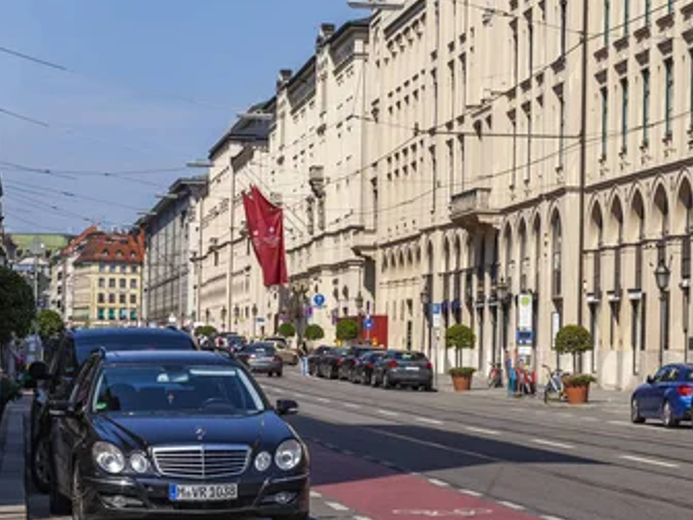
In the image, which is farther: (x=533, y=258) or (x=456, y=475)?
(x=533, y=258)

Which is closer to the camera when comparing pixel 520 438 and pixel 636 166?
pixel 520 438

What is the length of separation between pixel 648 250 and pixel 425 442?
3073cm

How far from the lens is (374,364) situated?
7364 centimetres

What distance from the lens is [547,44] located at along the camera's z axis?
240ft

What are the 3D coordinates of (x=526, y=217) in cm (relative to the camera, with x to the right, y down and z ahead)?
(701, -165, 7533)

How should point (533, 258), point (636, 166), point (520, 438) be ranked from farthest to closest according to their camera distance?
point (533, 258)
point (636, 166)
point (520, 438)

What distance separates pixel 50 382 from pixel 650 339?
131ft

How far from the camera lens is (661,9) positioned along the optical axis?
197 feet

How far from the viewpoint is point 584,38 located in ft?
224

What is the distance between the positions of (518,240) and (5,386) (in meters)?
51.4

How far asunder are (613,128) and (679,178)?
805cm

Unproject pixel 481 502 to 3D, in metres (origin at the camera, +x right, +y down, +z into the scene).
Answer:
(1.33, 2.38, 19.04)

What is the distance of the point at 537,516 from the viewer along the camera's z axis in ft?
57.1

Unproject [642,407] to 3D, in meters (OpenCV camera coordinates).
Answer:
(6.59, 3.29, 43.01)

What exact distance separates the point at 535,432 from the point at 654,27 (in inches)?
1073

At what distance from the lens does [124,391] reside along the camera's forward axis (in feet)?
54.4

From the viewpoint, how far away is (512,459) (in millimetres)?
26597

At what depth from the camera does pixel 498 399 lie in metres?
62.4

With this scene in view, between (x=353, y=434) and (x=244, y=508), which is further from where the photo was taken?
(x=353, y=434)

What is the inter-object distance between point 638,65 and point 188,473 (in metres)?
49.3

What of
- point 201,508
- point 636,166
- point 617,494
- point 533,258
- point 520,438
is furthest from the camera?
point 533,258

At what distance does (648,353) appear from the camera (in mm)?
60455
